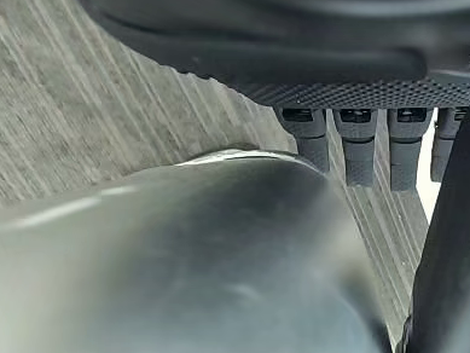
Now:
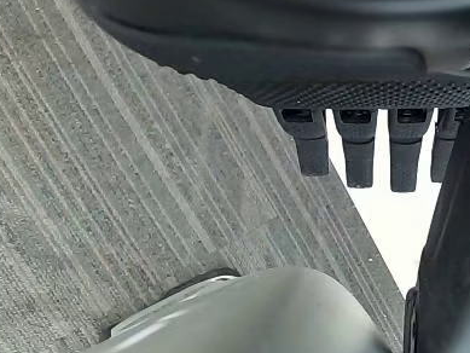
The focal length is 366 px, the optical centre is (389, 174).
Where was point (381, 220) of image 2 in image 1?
hidden
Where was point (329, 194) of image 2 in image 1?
hidden
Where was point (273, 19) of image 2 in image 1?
on the gripper
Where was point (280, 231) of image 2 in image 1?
hidden
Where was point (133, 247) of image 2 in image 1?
[160, 107]
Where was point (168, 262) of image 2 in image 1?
[194, 127]
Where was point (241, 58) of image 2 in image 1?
on the gripper
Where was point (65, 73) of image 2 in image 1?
out of view
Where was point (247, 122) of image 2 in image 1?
out of view
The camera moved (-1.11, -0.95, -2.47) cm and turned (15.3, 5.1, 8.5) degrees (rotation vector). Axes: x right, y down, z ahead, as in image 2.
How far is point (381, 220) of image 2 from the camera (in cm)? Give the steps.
In image 1: hidden, so can't triangulate
Depth by eye ≈ 75.8 cm
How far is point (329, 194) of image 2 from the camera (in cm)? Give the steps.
In image 1: hidden, so can't triangulate
Depth by eye ≈ 70.9 cm
